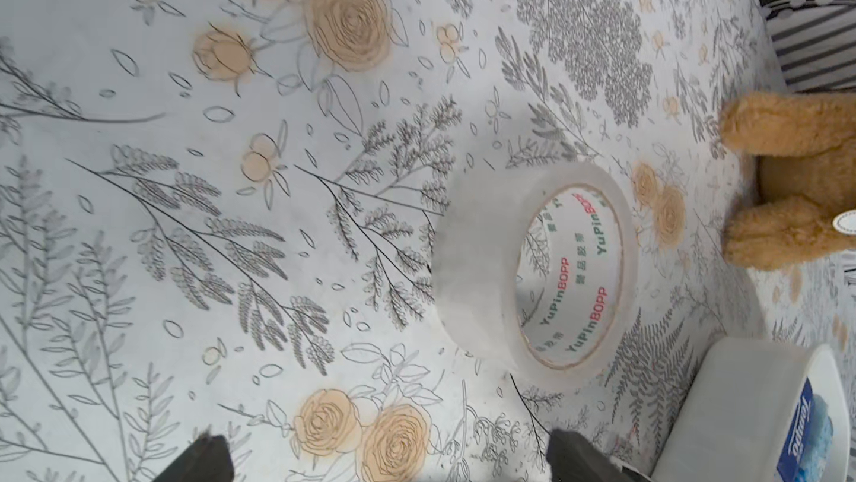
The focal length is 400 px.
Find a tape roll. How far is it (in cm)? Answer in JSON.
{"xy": [534, 308], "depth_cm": 23.4}
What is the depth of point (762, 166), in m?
0.376
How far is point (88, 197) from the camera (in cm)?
12.7
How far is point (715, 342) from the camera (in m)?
0.346
